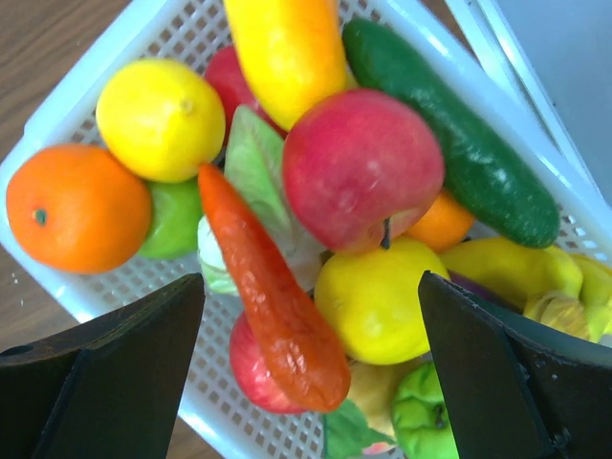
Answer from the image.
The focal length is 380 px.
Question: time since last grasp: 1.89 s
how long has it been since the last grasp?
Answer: it's been 1.89 s since the last grasp.

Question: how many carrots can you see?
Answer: there is one carrot.

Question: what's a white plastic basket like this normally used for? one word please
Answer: storage

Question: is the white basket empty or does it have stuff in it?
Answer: full of fruit and veg

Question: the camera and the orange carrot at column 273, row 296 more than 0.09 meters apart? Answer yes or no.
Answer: Yes.

